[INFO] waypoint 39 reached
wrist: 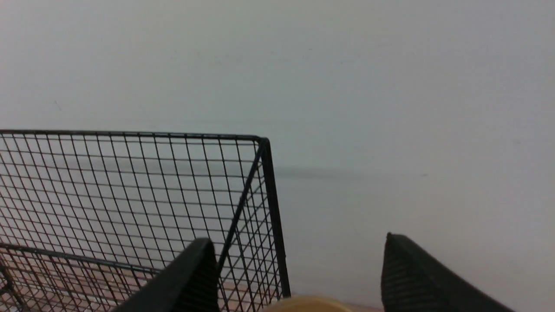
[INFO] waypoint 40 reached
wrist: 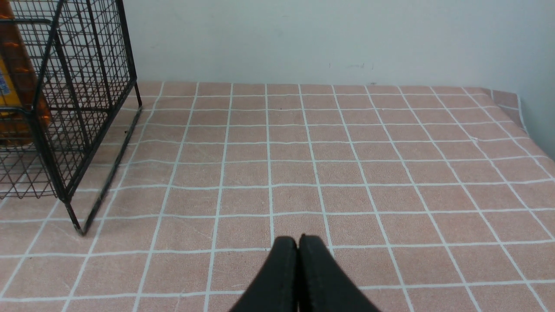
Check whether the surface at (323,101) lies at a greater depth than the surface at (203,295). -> yes
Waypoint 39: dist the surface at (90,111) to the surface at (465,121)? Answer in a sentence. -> Between the surface at (90,111) and the surface at (465,121), the distance is 37.2cm.
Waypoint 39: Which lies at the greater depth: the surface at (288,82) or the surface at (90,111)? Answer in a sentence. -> As for the surface at (288,82) and the surface at (90,111), the farther away is the surface at (90,111).
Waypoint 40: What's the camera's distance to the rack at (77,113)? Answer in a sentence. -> The range from the camera to the rack at (77,113) is 35.1cm.
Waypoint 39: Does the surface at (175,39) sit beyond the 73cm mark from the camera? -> no
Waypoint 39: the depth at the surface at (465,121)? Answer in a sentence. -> The surface at (465,121) lies at roughly 29.4cm from the camera.
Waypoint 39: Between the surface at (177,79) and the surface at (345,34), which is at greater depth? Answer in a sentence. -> Of the surface at (177,79) and the surface at (345,34), the camera is farther from the surface at (177,79).
